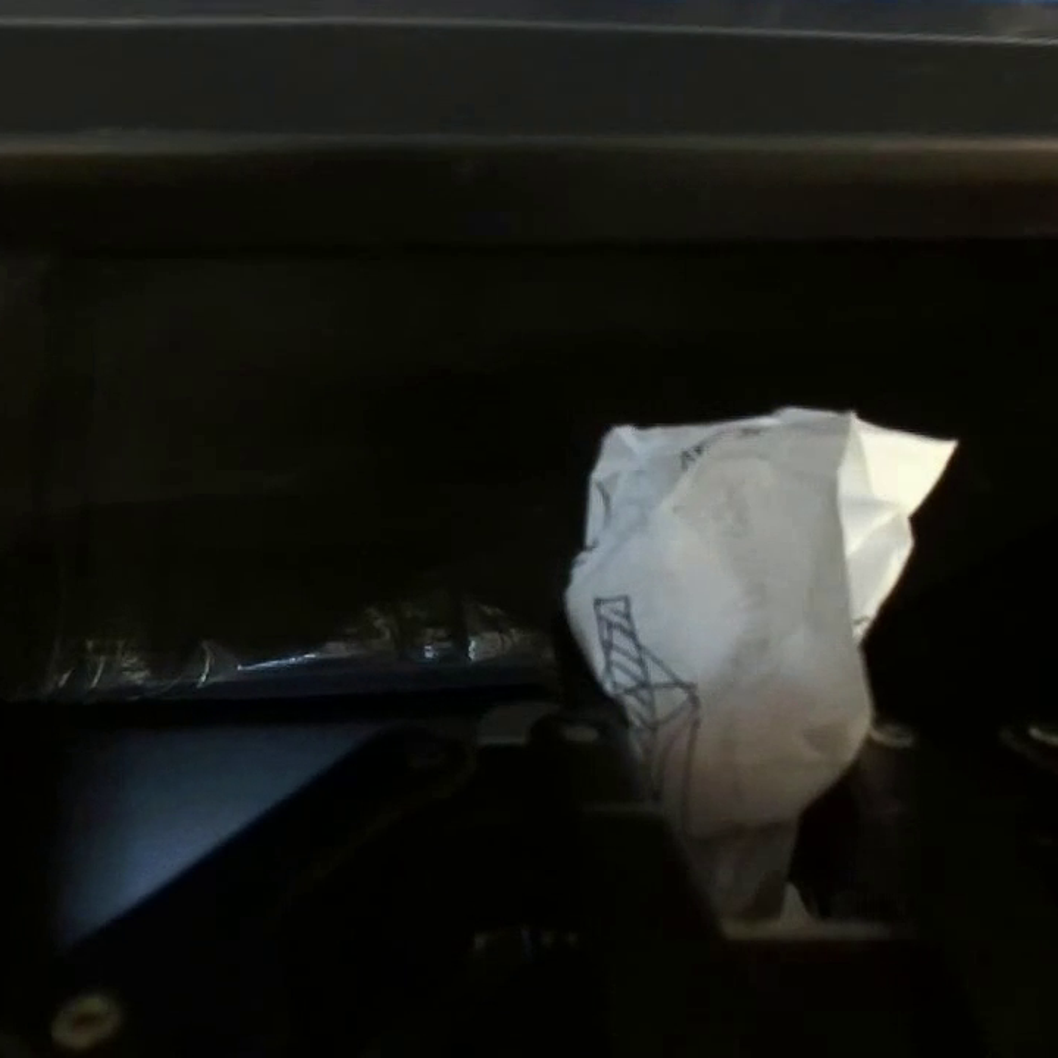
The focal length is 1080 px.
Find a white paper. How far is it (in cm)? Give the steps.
Position in the image: (738, 567)
Endpoints: (575, 564), (856, 649)
Size in pixels = sqrt((856 - 575)**2 + (649 - 564)**2) = 294 px
True size ~ 3.7 cm
Depth = focal length * true size / size in pixels = 1080 * 3.7 / 294 = 13.6 cm
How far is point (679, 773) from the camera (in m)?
0.13
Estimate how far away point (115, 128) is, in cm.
12.3
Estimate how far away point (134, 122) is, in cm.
12.3
